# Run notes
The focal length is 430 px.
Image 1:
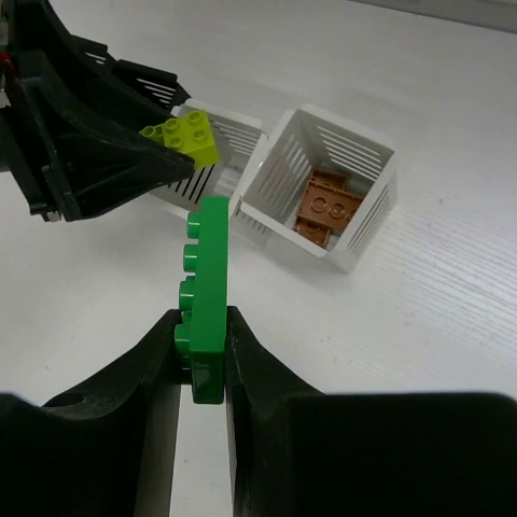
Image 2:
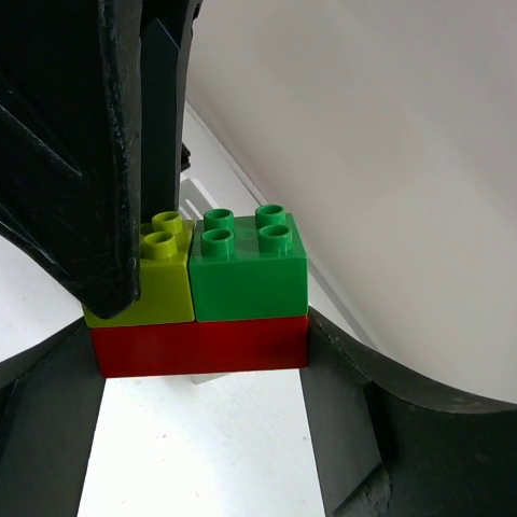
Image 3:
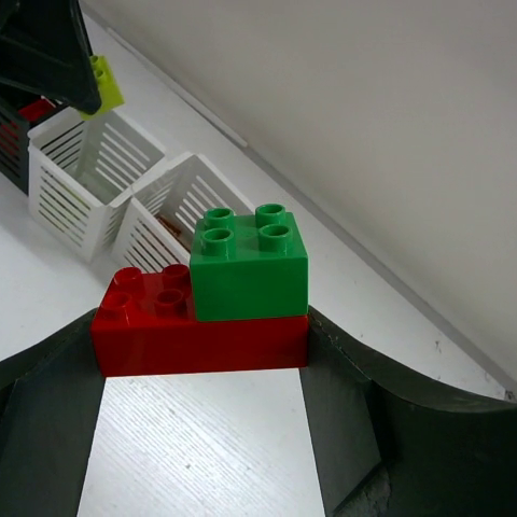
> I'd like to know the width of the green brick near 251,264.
about 3 centimetres
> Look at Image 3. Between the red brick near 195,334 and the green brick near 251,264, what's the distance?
about 3 centimetres
